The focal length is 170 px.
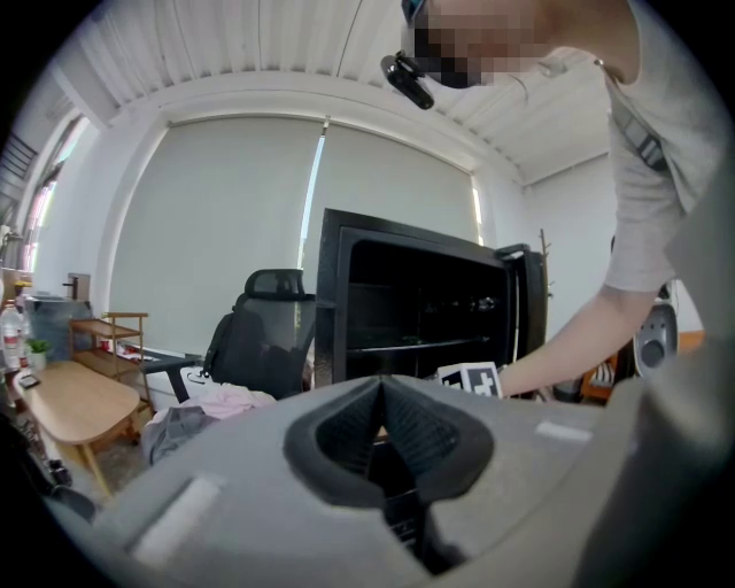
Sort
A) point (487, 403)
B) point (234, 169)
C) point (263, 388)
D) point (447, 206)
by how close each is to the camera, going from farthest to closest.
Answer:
point (447, 206) → point (234, 169) → point (263, 388) → point (487, 403)

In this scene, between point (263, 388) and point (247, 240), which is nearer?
point (263, 388)

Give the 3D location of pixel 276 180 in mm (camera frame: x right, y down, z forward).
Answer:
(-770, -892, 1138)

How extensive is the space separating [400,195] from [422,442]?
1.730m

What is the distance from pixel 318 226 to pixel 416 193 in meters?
1.013

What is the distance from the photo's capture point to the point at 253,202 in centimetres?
107.9

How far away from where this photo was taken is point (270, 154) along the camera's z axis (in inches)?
43.96

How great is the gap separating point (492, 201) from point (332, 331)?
7.726ft

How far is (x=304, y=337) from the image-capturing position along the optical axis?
34.35 inches

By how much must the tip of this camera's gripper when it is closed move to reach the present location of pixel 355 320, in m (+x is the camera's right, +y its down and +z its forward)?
(-0.060, 0.034, 0.408)

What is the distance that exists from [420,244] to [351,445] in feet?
0.813

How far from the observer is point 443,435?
5.7 centimetres

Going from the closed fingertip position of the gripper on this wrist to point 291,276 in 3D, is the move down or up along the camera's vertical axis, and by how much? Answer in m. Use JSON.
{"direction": "up", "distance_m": 0.145}

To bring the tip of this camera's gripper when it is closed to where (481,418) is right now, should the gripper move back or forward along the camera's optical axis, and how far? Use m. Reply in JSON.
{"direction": "back", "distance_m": 0.060}

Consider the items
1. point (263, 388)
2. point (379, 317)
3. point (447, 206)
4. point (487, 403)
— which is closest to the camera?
point (487, 403)

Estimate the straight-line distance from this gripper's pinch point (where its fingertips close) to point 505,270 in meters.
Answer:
0.366

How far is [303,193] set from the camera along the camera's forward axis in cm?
120.8

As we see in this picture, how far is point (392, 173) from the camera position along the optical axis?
1468 millimetres

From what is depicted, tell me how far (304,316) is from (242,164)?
4.569 ft

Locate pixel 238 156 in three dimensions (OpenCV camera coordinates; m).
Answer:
(-1.141, -1.155, 1.021)

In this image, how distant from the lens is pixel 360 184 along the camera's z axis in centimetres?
135.7

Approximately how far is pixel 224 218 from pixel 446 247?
150.6cm

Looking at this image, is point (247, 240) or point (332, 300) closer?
point (332, 300)

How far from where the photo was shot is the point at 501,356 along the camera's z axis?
31.9cm

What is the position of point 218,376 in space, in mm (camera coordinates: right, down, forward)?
(-866, 474, 727)

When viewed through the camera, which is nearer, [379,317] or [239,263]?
[379,317]

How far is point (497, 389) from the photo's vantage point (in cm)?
18.6
